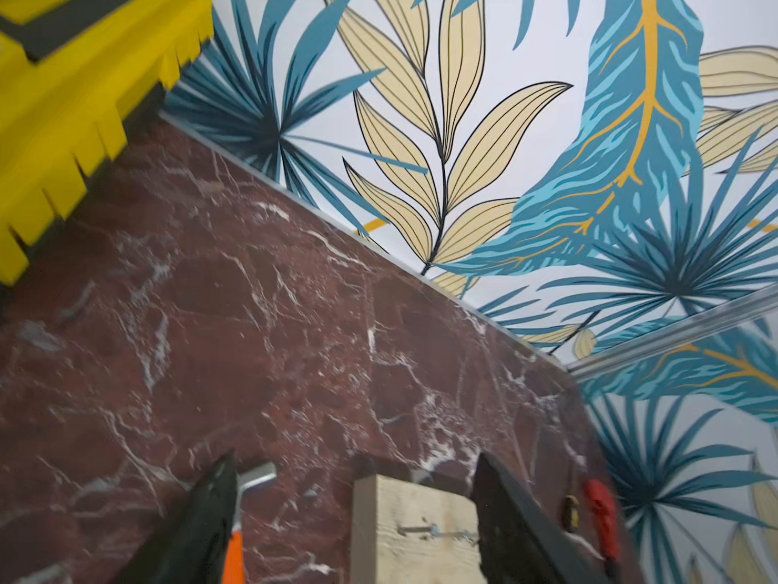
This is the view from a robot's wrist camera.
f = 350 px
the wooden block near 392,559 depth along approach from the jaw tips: 11.0 centimeters.
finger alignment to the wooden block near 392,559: Right: 3.4 centimeters and down: 27.4 centimeters.
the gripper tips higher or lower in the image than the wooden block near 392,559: Higher.
